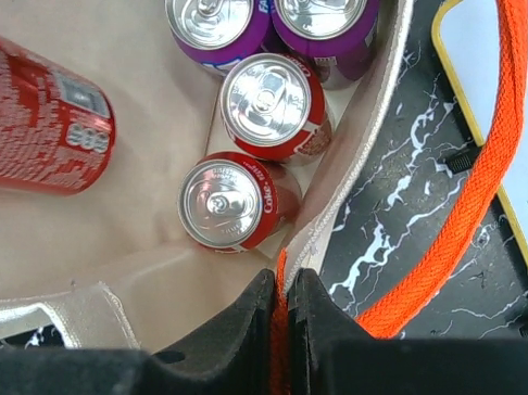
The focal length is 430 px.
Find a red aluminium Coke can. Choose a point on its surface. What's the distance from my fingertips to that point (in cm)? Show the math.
Where the fingertips would meet: pixel (284, 275), depth: about 14.9 cm
Red aluminium Coke can: pixel (36, 120), depth: about 17.9 cm
Forward = object depth - fingertip depth = 17.9 - 14.9 = 3.0 cm
Right of the fingertips: about -10.7 cm
Down from the fingertips: about -6.2 cm
Straight-line distance = sqrt(forward^2 + right^2 + down^2) = sqrt(3.0^2 + (-10.7)^2 + (-6.2)^2) = 12.7 cm
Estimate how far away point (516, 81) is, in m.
0.126
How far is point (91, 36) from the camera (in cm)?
25.2
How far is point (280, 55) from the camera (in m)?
0.249
